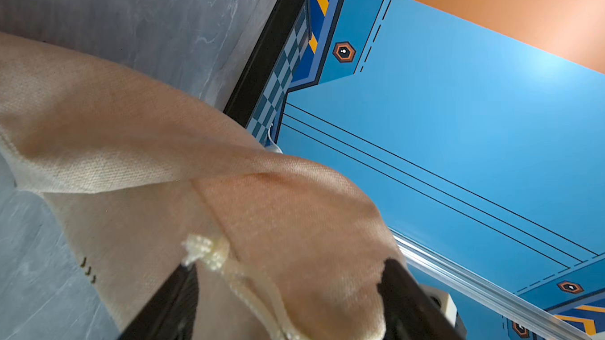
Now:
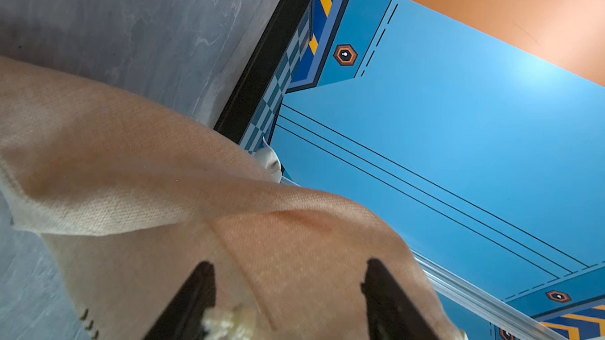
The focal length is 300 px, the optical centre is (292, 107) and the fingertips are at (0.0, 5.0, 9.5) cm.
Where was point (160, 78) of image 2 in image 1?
[164, 72]
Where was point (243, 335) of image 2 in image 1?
[217, 260]
